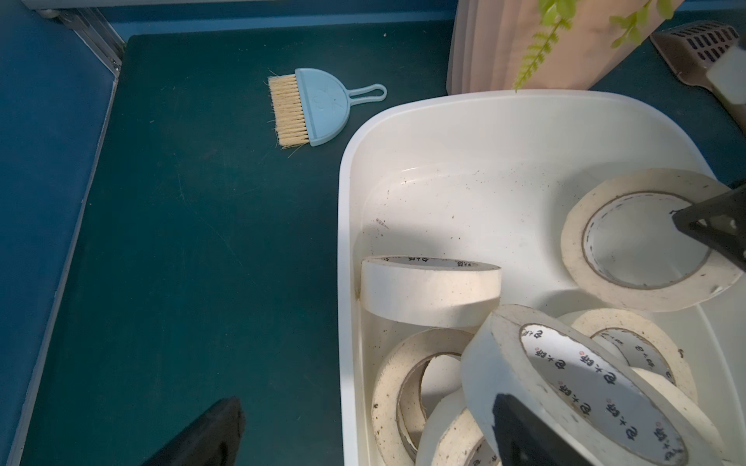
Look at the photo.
Prompt: How far do the fingertips need to slide left or right to match up with the small blue brush at (311, 105)? [m] Number only. Use signs: + is right.
Response: -0.077

Prompt: Say whether the arm needs to shift left or right to align with the tilted roll at (504, 363).
Response: right

Prompt: how far forward along the gripper's pointing direction is the small blue brush at (311, 105) relative to the finger tips
[m] Number only.
Response: 0.323

